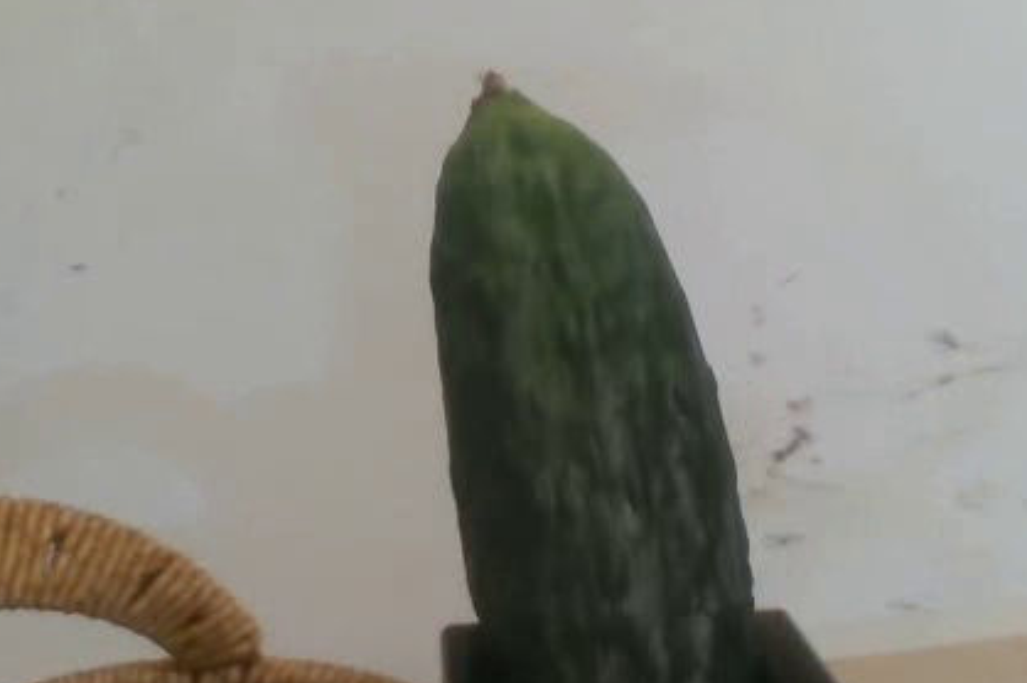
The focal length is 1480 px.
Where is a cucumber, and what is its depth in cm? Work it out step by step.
Position in the image: (603, 531)
Edge pixels: (461, 530), (735, 485)
Apparent span = √((735 − 461)² + (530 − 485)²) = 278 px
Actual span ≈ 3.1 cm
Distance = focal length × actual span ÷ apparent span = 1480 × 3.1 ÷ 278 = 16.5 cm
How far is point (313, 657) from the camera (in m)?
0.379
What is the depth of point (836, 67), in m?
0.423
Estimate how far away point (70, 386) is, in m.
0.438
